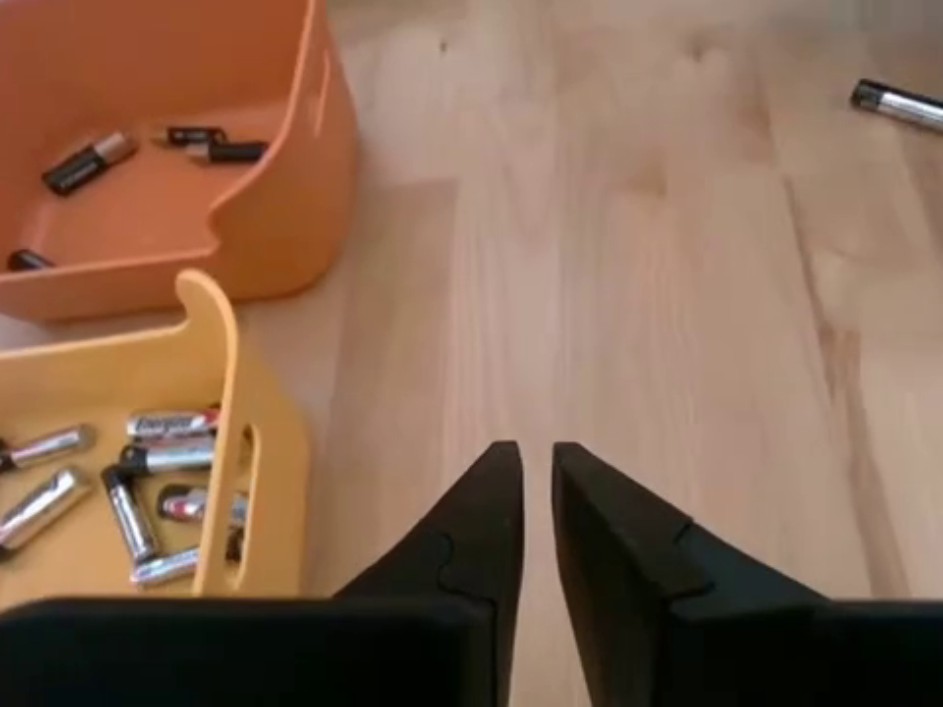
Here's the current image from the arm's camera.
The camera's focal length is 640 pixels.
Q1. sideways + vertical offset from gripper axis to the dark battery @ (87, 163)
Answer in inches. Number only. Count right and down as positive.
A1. (-8.8, -1.5)

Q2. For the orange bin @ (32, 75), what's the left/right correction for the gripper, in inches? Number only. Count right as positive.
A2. -9.5

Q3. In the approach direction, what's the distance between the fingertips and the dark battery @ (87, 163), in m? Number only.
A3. 0.251

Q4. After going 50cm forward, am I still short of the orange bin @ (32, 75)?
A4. No

